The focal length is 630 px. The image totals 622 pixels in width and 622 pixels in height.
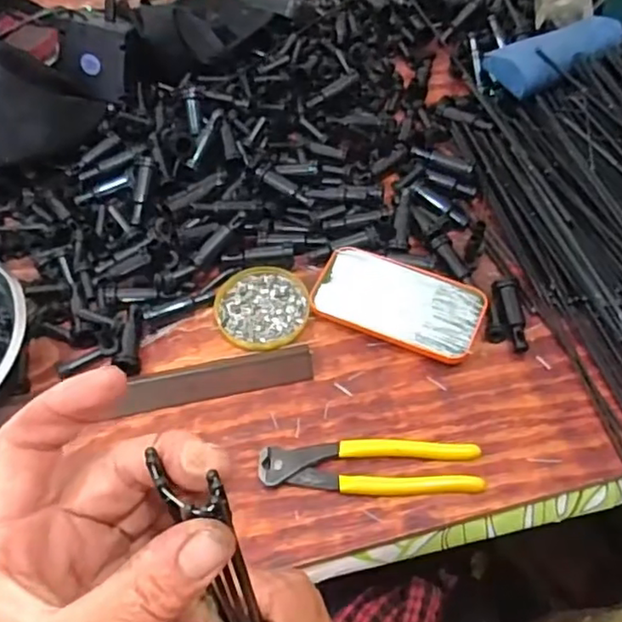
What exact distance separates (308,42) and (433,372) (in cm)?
44.4

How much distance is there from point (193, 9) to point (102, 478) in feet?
2.21

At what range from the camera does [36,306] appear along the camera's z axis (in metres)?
0.58

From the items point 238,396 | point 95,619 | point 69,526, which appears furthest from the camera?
point 238,396

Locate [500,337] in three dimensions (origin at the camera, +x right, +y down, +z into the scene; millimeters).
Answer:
(163, 23, 536)

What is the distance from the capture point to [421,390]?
52.2 centimetres

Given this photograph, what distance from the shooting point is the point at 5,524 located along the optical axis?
207mm

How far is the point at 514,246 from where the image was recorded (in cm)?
59.5

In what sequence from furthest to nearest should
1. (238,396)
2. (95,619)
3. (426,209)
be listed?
(426,209)
(238,396)
(95,619)

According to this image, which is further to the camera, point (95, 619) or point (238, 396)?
point (238, 396)

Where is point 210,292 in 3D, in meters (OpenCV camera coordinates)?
(-0.094, -0.017, 0.585)

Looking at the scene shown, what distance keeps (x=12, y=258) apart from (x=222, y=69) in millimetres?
312

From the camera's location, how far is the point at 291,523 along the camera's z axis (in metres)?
0.46

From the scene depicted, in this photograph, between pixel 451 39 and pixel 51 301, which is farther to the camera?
pixel 451 39

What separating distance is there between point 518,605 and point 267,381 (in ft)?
2.85

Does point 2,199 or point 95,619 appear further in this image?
point 2,199

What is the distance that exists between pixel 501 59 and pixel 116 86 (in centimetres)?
40.9

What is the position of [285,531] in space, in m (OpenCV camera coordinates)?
(-0.018, 0.161, 0.457)

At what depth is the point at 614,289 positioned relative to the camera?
21.85 inches

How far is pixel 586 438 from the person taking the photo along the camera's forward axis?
49.4 cm

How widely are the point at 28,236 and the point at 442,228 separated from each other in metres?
0.40

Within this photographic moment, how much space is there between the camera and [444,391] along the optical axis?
0.52 metres

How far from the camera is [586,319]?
544mm
